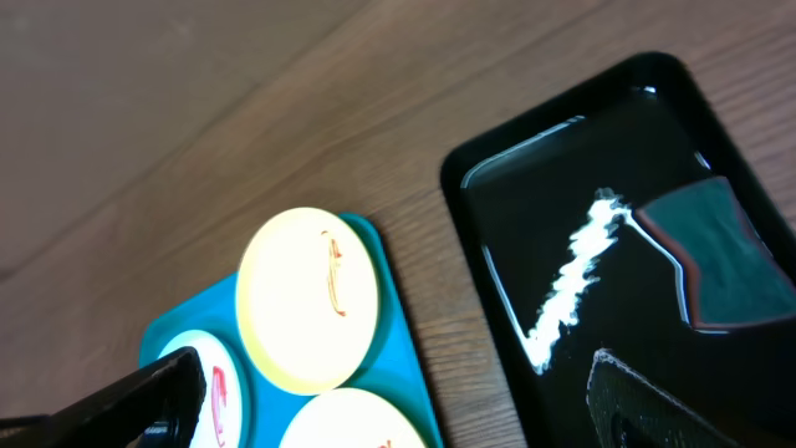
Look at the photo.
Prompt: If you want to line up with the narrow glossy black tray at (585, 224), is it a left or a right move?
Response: Right

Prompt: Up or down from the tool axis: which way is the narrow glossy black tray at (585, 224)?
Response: Down

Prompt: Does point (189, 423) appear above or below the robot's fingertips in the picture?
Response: Below

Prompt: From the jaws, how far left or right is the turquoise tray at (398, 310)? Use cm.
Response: Right: 0.2 cm

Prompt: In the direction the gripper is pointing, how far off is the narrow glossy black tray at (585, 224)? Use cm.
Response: 21.1 cm

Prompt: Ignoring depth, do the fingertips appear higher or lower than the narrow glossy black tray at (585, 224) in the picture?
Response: Lower

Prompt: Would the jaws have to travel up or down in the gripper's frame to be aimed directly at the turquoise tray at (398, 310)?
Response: Down

